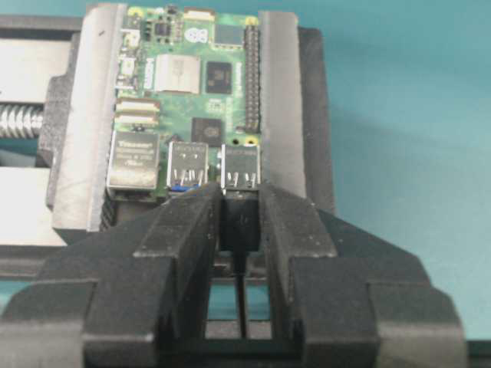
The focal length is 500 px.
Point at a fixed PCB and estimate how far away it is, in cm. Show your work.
Location: (192, 92)
Edge pixels: (117, 102), (259, 105)
Size in the image = sqrt((259 - 117)^2 + (105 - 102)^2) = 142 px
Real size ≈ 5.5 cm
Distance = focal length * real size / size in the image = 500 * 5.5 / 142 = 19.4 cm
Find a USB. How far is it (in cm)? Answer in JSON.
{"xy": [240, 218], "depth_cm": 16.8}
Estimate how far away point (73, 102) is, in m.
0.194
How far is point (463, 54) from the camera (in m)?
0.298
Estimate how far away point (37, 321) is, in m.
0.069
